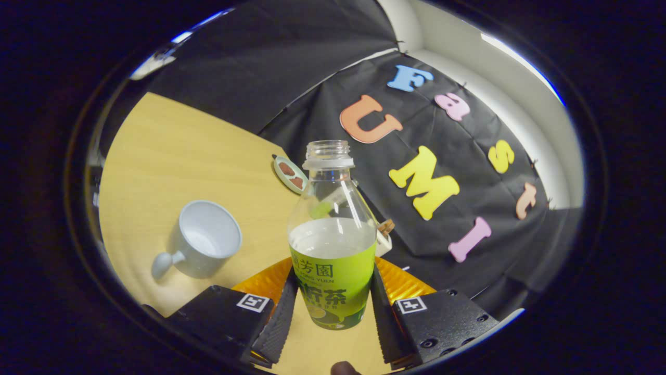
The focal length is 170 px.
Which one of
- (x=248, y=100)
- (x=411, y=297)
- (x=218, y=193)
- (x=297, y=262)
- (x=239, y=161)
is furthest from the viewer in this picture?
(x=248, y=100)

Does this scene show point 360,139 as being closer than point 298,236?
No

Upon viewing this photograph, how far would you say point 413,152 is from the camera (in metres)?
0.759

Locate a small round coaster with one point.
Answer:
(289, 174)

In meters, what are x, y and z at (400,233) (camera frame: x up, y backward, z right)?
(-0.229, -0.724, 0.293)

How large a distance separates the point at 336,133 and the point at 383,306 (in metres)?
0.845

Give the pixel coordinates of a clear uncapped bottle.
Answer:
(333,250)

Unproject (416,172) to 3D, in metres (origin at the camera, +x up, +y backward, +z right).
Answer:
(0.101, -0.747, 0.381)

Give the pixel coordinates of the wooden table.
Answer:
(171, 156)

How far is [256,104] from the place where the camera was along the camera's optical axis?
71.9cm

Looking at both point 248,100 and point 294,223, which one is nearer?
point 294,223

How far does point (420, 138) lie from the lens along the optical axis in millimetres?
756

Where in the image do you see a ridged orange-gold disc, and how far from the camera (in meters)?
(403,285), 0.086 meters

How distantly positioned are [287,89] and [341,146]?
952 mm

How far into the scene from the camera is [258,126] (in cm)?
86.0

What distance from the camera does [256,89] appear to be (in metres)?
0.631

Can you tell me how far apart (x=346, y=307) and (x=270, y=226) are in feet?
1.021

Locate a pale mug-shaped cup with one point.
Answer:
(205,240)

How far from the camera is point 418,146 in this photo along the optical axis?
756mm

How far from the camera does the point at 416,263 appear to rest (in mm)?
692

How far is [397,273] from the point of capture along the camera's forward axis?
0.103 meters

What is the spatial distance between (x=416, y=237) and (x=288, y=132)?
36.24 inches
